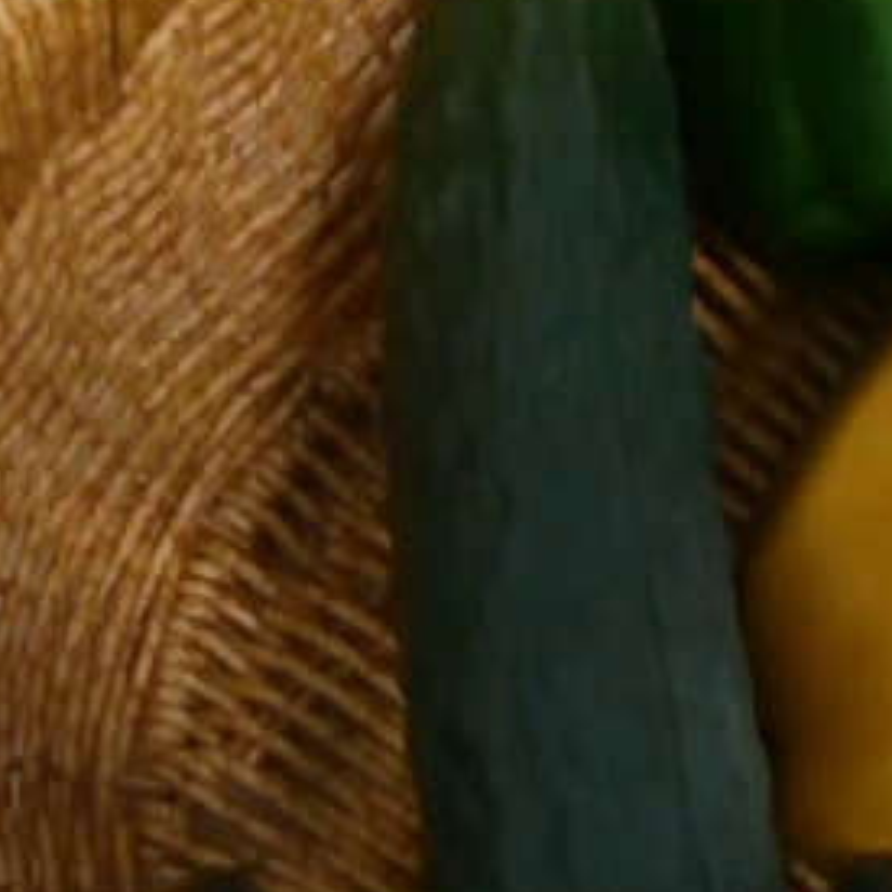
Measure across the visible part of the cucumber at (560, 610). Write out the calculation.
Physical size ≈ 3.7 cm
Endpoints: (401, 634), (732, 586)
Size in pixels = sqrt((732 - 401)^2 + (634 - 586)^2) = 334 px
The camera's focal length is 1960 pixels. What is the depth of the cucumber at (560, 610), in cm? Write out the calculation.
Distance = focal length * physical size / size in pixels = 1960 * 3.7 / 334 = 21.7 cm
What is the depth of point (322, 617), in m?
0.270
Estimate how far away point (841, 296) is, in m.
0.273
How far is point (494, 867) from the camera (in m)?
0.202
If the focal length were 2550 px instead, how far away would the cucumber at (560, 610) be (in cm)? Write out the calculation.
Distance = focal length * physical size / size in pixels = 2550 * 3.7 / 334 = 28.2 cm
